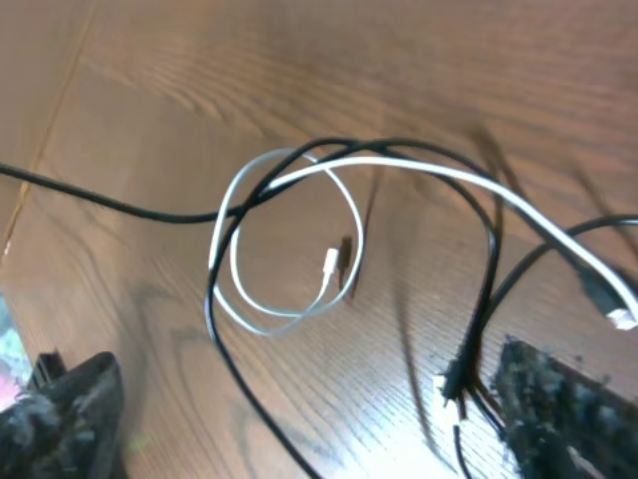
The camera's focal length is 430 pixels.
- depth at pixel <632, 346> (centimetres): 20.8
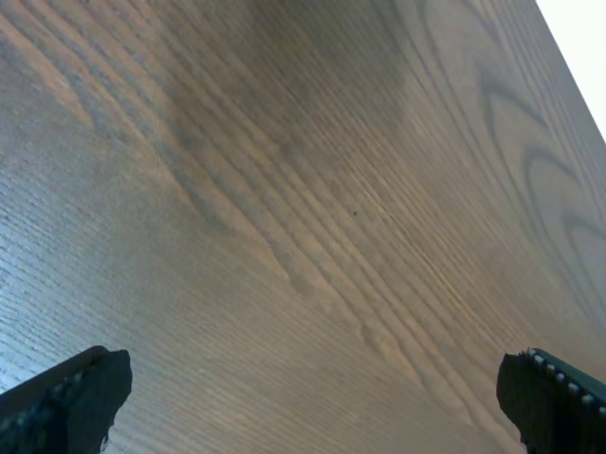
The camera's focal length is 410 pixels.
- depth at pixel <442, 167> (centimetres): 35.2
